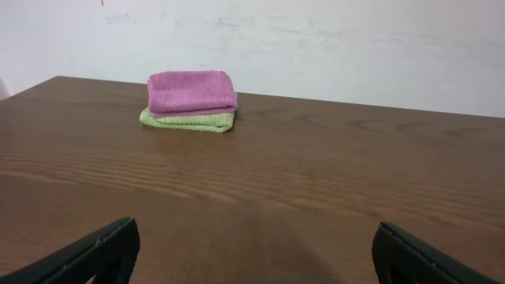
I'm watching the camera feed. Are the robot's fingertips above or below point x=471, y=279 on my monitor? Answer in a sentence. The robot's fingertips appear above point x=471, y=279 in the shot.
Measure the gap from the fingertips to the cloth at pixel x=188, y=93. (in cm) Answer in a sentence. Right now, the cloth at pixel x=188, y=93 is 40.9 cm from the gripper tips.
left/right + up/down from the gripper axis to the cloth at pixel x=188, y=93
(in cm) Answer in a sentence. The sideways and vertical offset from the gripper's axis to the cloth at pixel x=188, y=93 is 12.1 cm left and 5.3 cm down.
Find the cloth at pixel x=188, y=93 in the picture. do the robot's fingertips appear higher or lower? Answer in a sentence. The robot's fingertips are lower in the picture.
